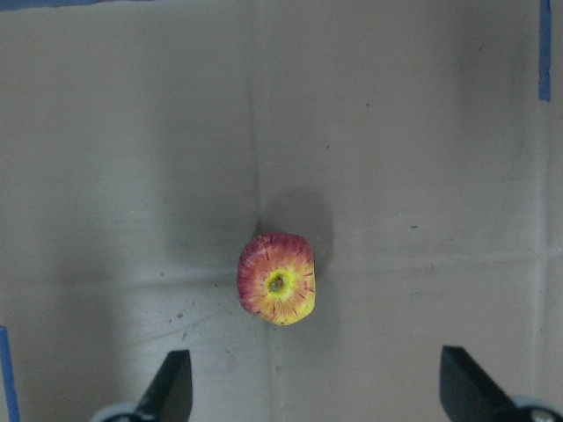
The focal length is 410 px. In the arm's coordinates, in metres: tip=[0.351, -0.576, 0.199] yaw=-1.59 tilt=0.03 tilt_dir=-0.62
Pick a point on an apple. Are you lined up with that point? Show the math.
Apple: at (276, 264)
Spot straight below the gripper: (297, 278)
Gap right in the image ≈ -0.015 m
Gap up in the image ≈ 0.011 m
Image right, in the arm's axes = (cos(yaw), sin(yaw)) = (cos(-1.59), sin(-1.59)) = (-0.019, -1.000)
Image up, in the arm's axes = (-sin(yaw), cos(yaw)) = (1.000, -0.019)
Move = gap right × image right + gap up × image up = -0.015 × (-0.019, -1.000) + 0.011 × (1.000, -0.019) = (0.011, 0.015) m
Goal = tip + move = (0.351, -0.576) + (0.011, 0.015) = (0.362, -0.561) m
Length of the move = √(0.011² + 0.015²) = 0.019 m
Lined up (within 0.02 m)? 0.019 < 0.02, so yes
